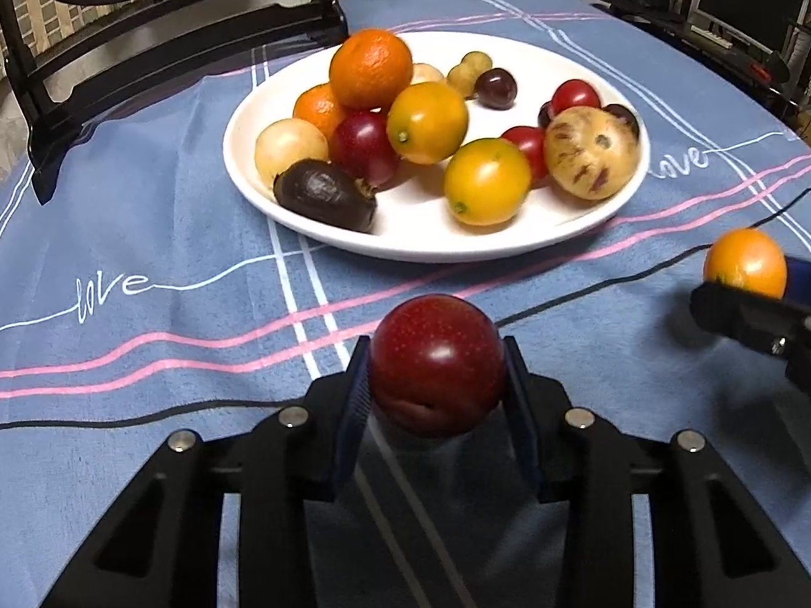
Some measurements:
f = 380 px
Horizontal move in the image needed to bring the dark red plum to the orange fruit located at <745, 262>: right.
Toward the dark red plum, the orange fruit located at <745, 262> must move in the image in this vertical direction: down.
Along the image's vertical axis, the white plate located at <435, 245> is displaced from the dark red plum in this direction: up.
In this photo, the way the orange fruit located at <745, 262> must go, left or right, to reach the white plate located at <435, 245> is left.
